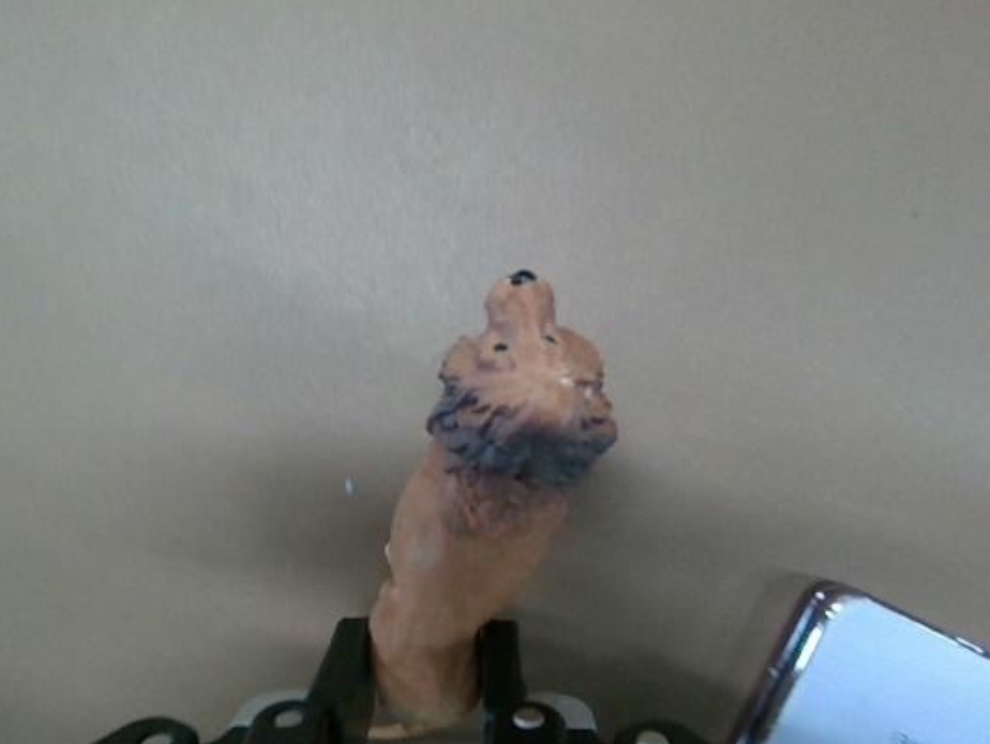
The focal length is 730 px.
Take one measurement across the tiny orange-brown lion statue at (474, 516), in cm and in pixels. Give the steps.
Actual size: about 2.9 cm
Endpoints: (409, 482), (543, 552)
Size in pixels = sqrt((543 - 409)^2 + (552 - 482)^2) = 151 px
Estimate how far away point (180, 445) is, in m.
0.188
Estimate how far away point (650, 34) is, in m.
0.186
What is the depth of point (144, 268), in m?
0.185
